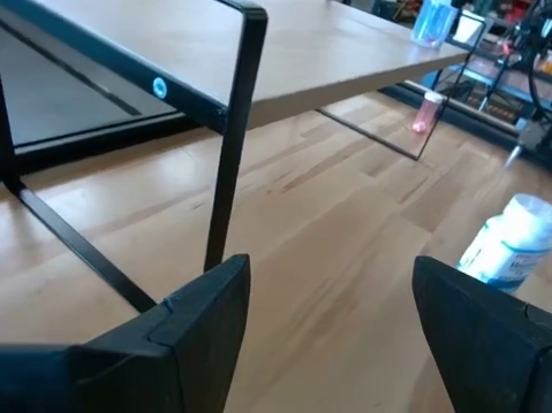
If every pixel's y were replaced by height minus y, which side would the white bottle @ (508, 250) land on, left or right? right
Which way should a virtual pan shift the view, right or left, so that the white bottle @ (508, 250) drifts toward the centre? right
